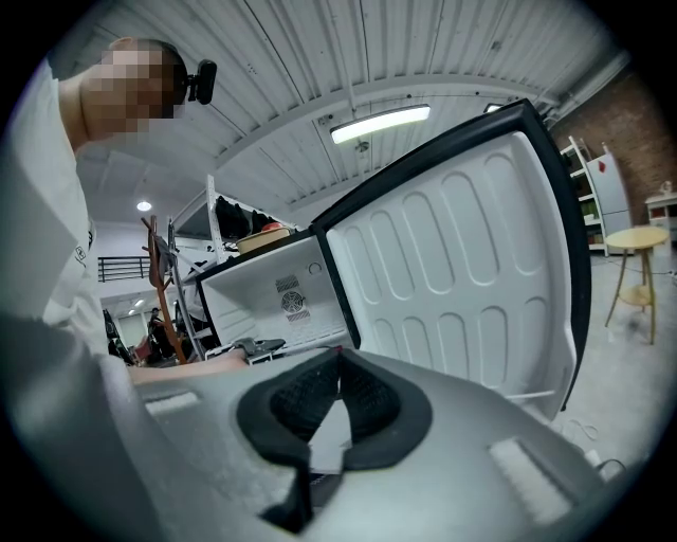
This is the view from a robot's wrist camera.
> I'd like the distance from the camera to the open door @ (465, 287). [millimeters] No need to be exact.
182 mm
> By how much does the camera's distance to the spot at (305, 283) exceed its distance to the spot at (458, 142)? [millimeters] No need to be exact.
455 mm
> What distance is the spot at (340, 126) from the camera at? [millimeters] No need to be exact.
1375 mm
> Work out whether the spot at (223, 199) or the spot at (407, 287) is the more distant one.
the spot at (223, 199)
> If I'm looking through this camera, how far away is the spot at (348, 158)? [millimeters] No need to be exact.
2452 mm
> How far is the spot at (233, 232) from me, looking through this camera? [millimeters] No need to be exact.
883 mm
